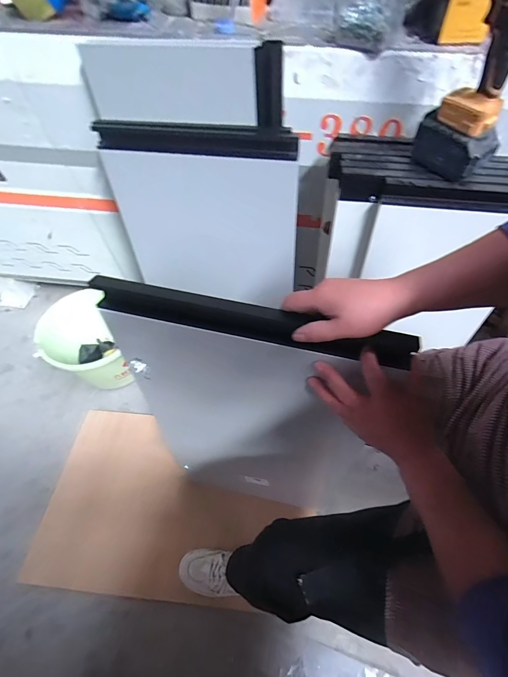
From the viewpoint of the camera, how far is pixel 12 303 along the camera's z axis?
4.818ft

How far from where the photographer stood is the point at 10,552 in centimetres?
89.7

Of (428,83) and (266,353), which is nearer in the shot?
(266,353)

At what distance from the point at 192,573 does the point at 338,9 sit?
1.251 meters

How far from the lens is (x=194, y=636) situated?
2.410 ft

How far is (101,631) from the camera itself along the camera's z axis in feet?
2.497

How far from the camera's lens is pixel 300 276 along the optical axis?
1.031m

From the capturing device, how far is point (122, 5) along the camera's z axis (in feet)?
2.434

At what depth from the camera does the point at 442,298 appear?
342 mm

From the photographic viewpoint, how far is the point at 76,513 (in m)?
0.877

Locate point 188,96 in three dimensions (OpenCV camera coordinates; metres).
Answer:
(-0.123, -0.472, 0.734)

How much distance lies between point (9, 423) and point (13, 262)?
1.821 feet

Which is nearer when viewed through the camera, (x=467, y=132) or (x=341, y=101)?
(x=467, y=132)

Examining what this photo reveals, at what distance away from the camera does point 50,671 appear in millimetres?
715

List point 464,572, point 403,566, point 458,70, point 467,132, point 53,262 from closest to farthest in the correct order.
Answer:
point 464,572
point 403,566
point 467,132
point 458,70
point 53,262

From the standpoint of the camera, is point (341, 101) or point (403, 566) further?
point (341, 101)

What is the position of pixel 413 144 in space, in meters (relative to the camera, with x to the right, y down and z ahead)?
(0.299, -0.349, 0.628)

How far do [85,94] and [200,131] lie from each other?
0.260 metres

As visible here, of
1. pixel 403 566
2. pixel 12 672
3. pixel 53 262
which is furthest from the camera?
pixel 53 262

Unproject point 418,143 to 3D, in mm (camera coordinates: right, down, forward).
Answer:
(301, -343, 613)

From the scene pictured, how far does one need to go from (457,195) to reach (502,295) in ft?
1.113

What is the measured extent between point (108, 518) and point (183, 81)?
1.038m

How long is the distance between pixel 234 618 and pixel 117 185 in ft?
3.503
